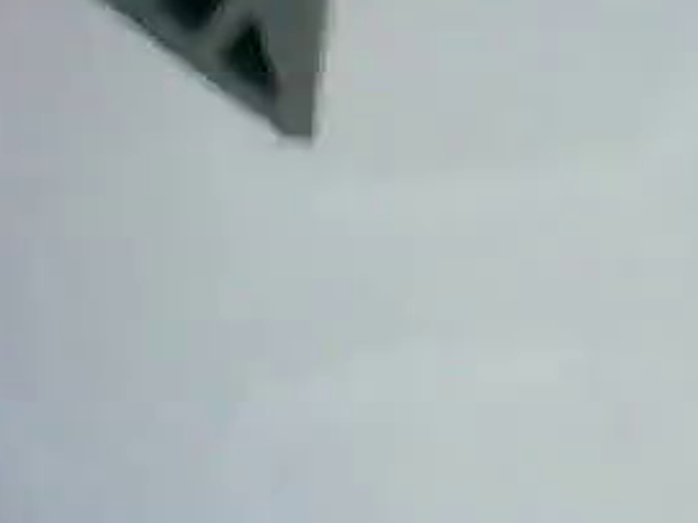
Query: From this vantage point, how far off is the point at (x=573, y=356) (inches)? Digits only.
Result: 8.6
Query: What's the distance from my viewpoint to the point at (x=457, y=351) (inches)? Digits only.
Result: 8.6
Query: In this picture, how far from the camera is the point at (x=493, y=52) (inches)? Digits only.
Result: 8.9
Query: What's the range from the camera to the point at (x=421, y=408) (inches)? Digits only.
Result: 8.6
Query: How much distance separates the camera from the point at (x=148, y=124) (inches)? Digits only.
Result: 8.9
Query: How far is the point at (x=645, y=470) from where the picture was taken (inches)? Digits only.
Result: 8.5
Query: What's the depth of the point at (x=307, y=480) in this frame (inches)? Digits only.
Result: 8.5
